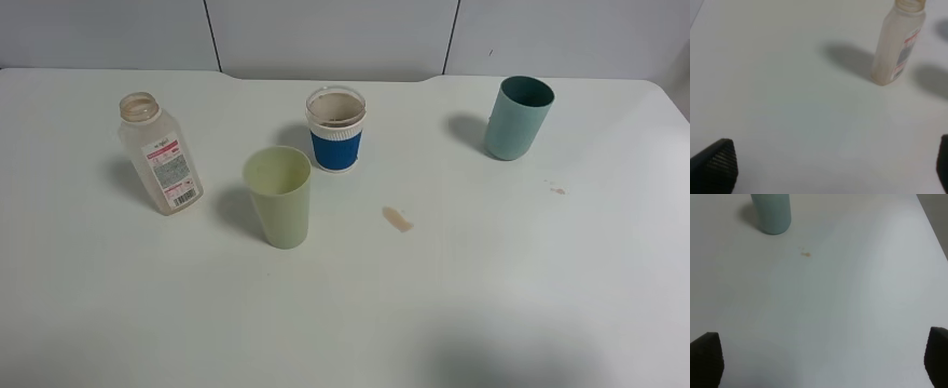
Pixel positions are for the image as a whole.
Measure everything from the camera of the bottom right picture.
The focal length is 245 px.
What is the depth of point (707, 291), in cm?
40.6
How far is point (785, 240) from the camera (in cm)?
48.0
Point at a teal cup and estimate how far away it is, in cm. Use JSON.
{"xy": [772, 212], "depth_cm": 43.6}
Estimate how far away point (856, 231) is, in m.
0.502
